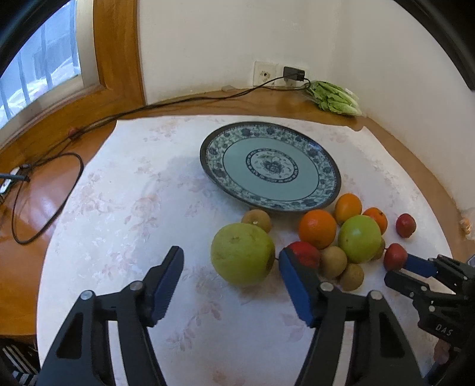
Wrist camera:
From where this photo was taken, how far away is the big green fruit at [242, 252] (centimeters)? 9.9 cm.
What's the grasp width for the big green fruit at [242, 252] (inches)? Somewhere near 1.6 in.
